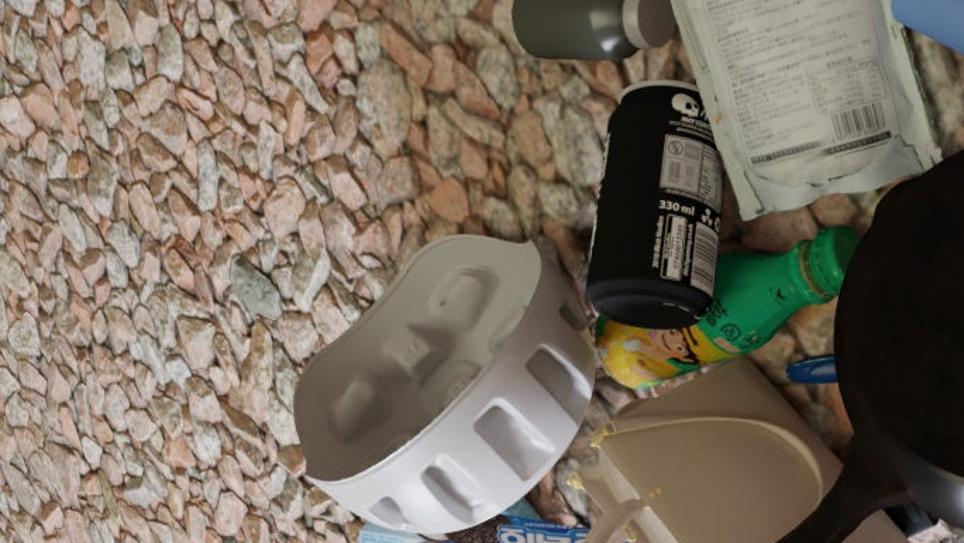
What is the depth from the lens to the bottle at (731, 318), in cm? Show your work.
Edge pixels: (604, 372), (859, 237)
True span across the line of sight ≈ 19.2 cm
Span in pixels = √((859 - 604)² + (372 - 237)²) = 289 px
Focal length ≈ 1290 px
Distance from the camera = focal length × true span / span in pixels = 1290 × 19.2 / 289 = 85.7 cm
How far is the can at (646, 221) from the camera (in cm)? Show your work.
Edge pixels: (672, 81), (646, 329)
True span across the line of sight ≈ 16.0 cm
Span in pixels = √((672 - 646)² + (329 - 81)²) = 249 px
Distance from the camera = focal length × true span / span in pixels = 1290 × 16.0 / 249 = 82.9 cm
